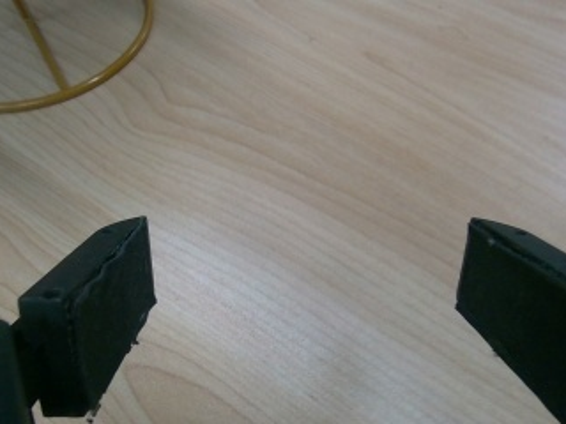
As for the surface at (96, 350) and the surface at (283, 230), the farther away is the surface at (283, 230).
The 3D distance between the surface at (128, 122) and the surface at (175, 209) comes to 0.063 m.
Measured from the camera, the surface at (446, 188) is 0.205 m away.
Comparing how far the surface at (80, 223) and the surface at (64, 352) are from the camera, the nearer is the surface at (64, 352).
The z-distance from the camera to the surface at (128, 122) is 0.210 m.
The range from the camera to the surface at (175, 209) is 0.187 m.
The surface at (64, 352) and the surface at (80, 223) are 0.135 m apart.
